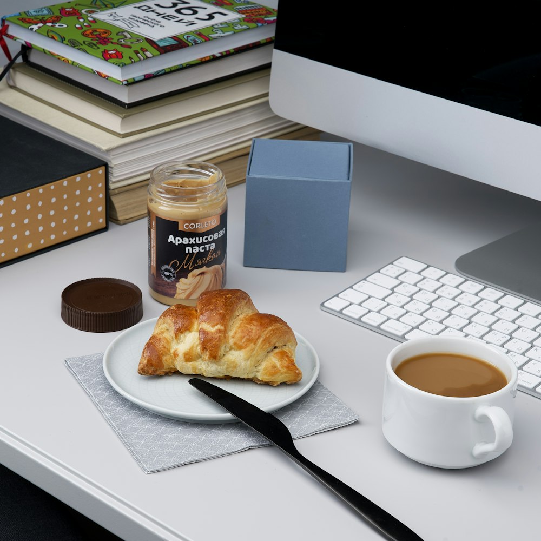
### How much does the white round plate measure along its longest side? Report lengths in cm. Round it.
15

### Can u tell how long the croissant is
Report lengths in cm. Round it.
11

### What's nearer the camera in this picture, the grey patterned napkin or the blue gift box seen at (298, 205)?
grey patterned napkin

